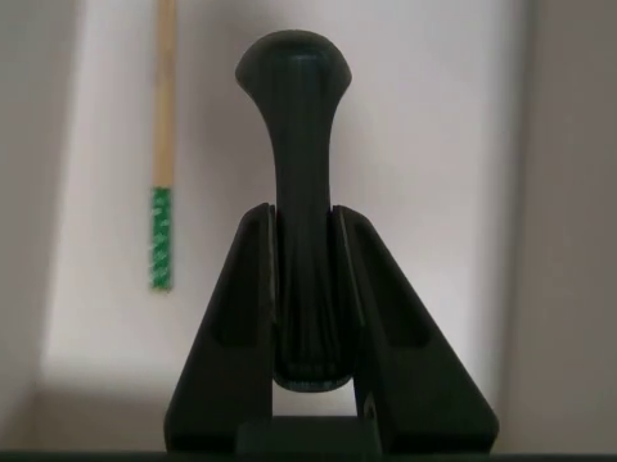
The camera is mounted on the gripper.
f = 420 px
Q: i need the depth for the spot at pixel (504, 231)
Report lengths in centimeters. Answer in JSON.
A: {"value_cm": 30.0}
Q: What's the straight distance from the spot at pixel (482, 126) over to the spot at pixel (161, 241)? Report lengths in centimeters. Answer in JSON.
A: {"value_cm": 24.4}
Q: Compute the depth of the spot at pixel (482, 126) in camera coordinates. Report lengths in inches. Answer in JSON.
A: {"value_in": 11.9}
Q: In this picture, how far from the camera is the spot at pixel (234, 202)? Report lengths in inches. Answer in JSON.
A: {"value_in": 12.2}
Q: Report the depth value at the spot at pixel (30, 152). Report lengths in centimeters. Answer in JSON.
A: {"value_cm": 26.2}
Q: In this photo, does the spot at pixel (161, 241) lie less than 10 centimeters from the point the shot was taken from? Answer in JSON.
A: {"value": false}
